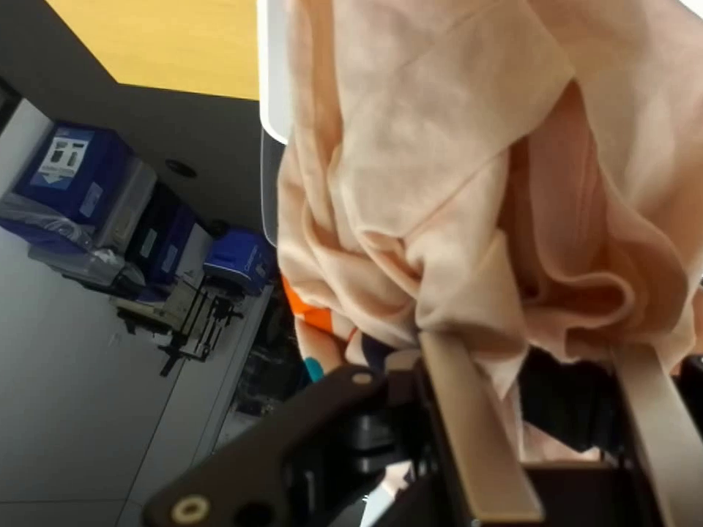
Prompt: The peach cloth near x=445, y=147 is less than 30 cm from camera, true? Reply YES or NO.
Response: YES

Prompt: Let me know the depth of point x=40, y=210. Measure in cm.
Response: 309 cm

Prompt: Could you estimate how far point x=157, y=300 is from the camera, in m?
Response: 3.79 m

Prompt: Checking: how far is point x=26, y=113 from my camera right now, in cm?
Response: 332 cm

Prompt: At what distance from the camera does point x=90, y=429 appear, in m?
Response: 3.83 m

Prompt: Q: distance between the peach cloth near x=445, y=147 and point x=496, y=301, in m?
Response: 0.04 m

